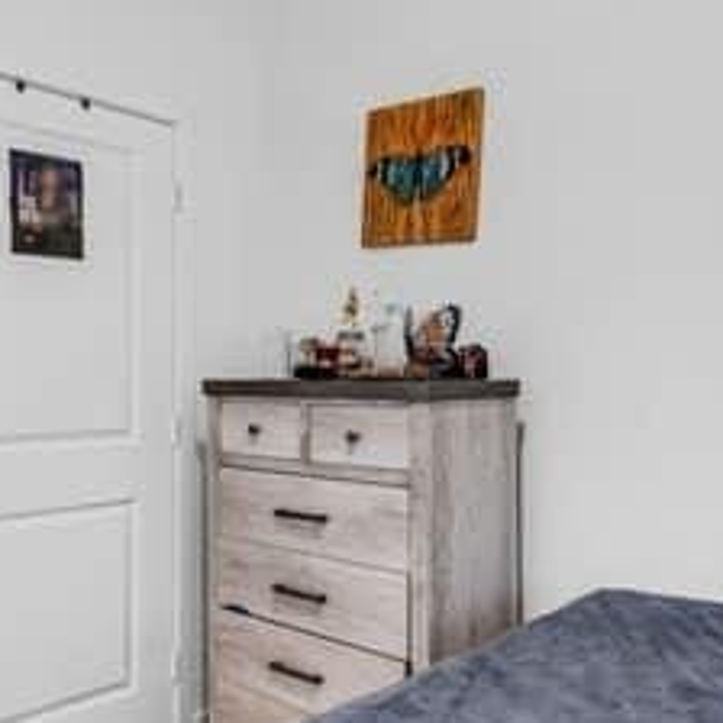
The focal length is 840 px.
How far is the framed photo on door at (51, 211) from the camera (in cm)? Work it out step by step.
Opposite edges: (45, 153), (45, 258)
Actual size: about 29.5 cm
Size in the image = 258 - 153 = 105 px
Distance = focal length * actual size / size in the image = 840 * 29.5 / 105 = 236.0 cm
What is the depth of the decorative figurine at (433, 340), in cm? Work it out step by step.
Opposite edges: (439, 305), (438, 377)
Actual size: about 20.5 cm
Size in the image = sqrt((439 - 438)^2 + (377 - 305)^2) = 72 px
Distance = focal length * actual size / size in the image = 840 * 20.5 / 72 = 239.2 cm
